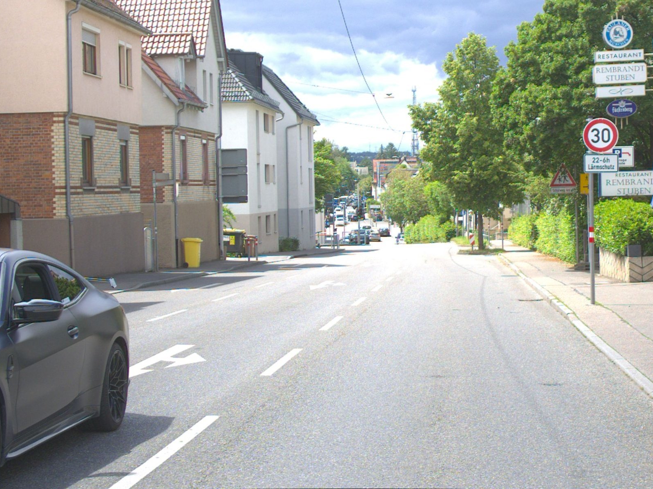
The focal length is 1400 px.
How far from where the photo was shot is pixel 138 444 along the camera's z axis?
10206mm

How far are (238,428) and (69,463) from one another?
172cm

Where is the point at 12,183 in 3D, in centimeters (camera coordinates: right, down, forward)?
(-825, -159, 3683)

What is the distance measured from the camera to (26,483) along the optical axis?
28.6ft

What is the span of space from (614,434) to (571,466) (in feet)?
5.08

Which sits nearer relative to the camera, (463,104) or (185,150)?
(185,150)

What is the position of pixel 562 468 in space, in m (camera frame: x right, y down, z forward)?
(1.54, 1.45, 9.09)

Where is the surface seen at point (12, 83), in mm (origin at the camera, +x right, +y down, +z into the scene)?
(-8213, -4195, 36688)

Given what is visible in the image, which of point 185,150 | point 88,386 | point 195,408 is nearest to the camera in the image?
point 88,386

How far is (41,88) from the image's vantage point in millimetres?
36602

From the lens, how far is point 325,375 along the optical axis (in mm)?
14761

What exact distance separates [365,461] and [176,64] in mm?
43216

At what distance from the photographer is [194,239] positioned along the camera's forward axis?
167 ft

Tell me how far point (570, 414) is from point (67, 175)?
87.8 feet

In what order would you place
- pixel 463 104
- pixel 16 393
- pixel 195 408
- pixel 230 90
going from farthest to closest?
pixel 463 104, pixel 230 90, pixel 195 408, pixel 16 393

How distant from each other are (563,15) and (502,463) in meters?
33.8

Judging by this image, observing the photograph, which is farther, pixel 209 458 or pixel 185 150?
pixel 185 150

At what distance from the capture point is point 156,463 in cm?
937

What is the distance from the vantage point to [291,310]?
25543mm

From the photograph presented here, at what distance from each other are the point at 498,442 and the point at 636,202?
89.8ft

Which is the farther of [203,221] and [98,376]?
[203,221]

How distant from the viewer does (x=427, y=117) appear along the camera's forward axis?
72.4m

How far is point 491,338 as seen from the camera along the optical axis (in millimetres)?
19111
